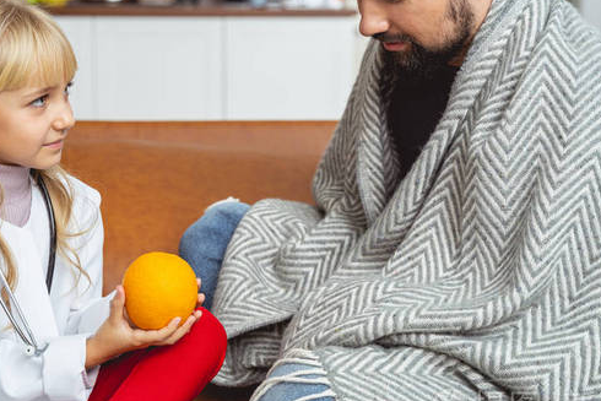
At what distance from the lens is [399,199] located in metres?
1.39

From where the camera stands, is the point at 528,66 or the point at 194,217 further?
the point at 194,217

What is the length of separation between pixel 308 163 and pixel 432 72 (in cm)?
53

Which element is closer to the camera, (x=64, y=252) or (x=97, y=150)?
(x=64, y=252)

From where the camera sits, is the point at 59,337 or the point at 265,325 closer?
the point at 59,337

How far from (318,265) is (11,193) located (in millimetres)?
583

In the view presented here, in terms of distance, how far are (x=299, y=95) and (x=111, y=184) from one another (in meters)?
2.21

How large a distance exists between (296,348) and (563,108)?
1.68 ft

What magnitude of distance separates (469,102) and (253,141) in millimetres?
764

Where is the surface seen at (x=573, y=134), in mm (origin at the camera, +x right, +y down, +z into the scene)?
(375, -91, 1182)

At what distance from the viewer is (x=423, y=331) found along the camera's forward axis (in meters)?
1.19

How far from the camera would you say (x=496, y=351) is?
1133 mm

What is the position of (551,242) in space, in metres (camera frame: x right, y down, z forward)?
(0.34, 0.06, 1.16)

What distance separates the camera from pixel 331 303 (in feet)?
4.26

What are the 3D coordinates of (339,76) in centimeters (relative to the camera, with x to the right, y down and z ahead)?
(18, -56, 387)

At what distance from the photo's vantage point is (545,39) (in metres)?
1.26

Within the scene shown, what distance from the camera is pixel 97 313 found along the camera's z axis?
1217mm

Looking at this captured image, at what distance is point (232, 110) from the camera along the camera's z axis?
3925 mm

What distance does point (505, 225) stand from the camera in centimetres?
122

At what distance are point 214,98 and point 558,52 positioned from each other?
277cm

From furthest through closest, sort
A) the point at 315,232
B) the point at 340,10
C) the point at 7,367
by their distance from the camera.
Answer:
the point at 340,10, the point at 315,232, the point at 7,367

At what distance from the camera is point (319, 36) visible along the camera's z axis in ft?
12.5

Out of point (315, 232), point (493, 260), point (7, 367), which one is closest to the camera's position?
point (7, 367)
